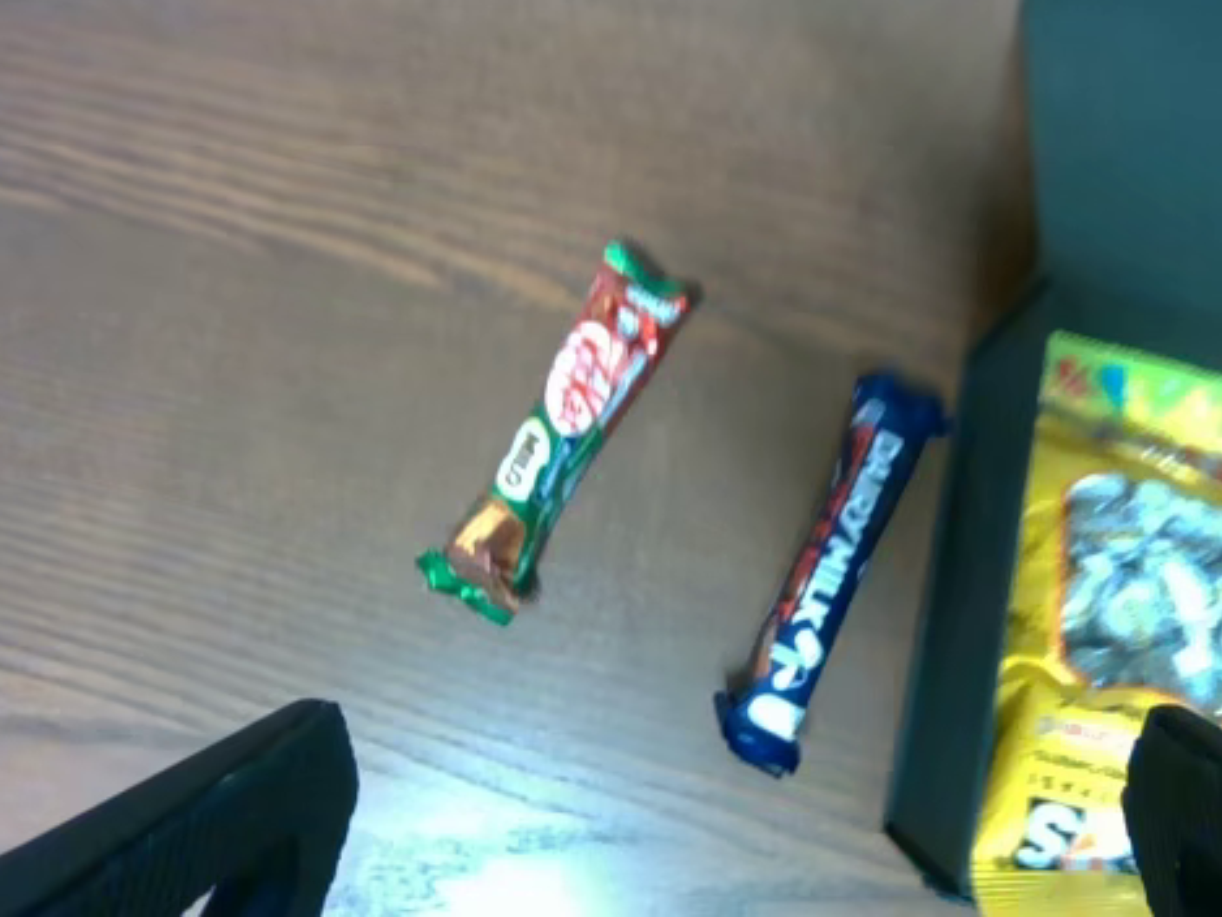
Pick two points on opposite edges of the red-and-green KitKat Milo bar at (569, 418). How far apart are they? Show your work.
Physical span ≈ 13.7 cm
Opposite edges: (462, 597), (658, 272)
Span in pixels = sqrt((658 - 462)^2 + (597 - 272)^2) = 380 px
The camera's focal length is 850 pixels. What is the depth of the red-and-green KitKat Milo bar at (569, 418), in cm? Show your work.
Depth = focal length * physical span / span in pixels = 850 * 13.7 / 380 = 30.6 cm
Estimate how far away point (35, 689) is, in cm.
29.9
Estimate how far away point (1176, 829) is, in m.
0.085
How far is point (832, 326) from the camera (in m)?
0.335
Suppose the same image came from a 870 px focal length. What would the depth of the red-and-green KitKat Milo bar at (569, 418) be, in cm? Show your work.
Depth = focal length * physical span / span in pixels = 870 * 13.7 / 380 = 31.4 cm
